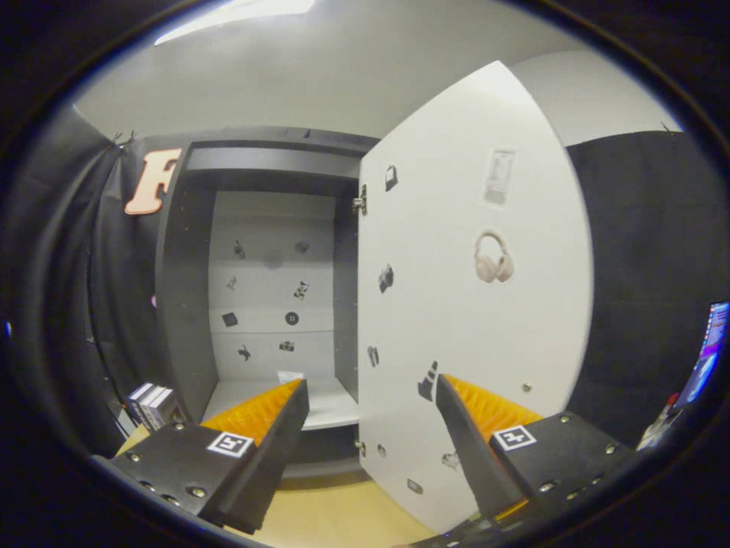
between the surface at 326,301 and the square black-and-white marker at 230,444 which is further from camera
Between the surface at 326,301 and the square black-and-white marker at 230,444, the one lying at greater depth is the surface at 326,301.

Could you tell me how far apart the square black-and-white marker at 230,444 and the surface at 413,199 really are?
The 3D distance between the square black-and-white marker at 230,444 and the surface at 413,199 comes to 317 millimetres.

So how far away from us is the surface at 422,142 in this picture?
From the viewpoint of this photo, the surface at 422,142 is 276 millimetres away.

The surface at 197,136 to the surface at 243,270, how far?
Between the surface at 197,136 and the surface at 243,270, the distance is 409 millimetres.

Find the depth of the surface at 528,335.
The surface at 528,335 is at a depth of 153 millimetres.

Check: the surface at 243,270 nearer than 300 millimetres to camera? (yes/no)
no

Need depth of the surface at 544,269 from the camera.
The surface at 544,269 lies at roughly 145 millimetres from the camera.

